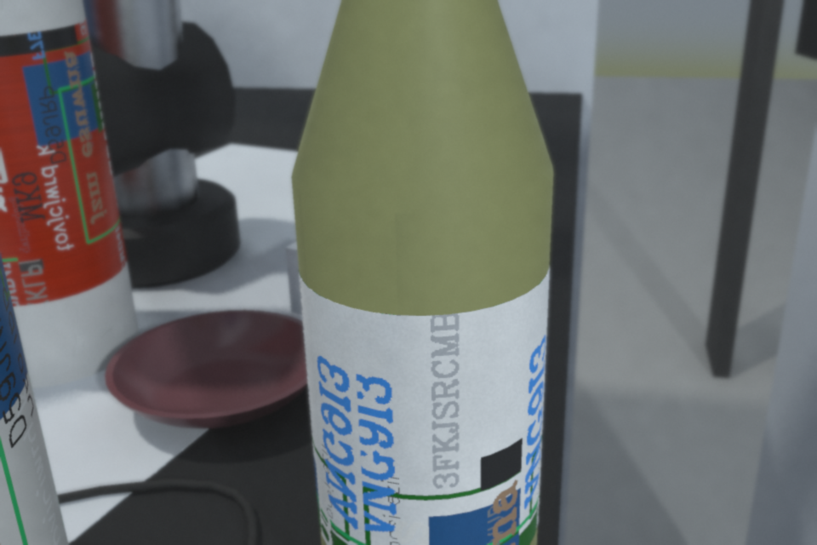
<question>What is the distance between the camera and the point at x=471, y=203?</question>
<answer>17.3 centimetres.</answer>
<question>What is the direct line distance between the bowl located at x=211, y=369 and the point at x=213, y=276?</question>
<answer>11.4 centimetres.</answer>
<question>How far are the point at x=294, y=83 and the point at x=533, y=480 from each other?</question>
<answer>79.9 centimetres.</answer>
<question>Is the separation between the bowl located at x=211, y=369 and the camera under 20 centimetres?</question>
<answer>No.</answer>
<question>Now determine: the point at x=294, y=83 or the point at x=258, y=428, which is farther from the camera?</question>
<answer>The point at x=294, y=83.</answer>
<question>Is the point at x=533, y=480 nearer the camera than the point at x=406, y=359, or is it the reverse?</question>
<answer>The point at x=406, y=359.</answer>
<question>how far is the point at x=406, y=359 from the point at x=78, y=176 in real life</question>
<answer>23.0 centimetres.</answer>
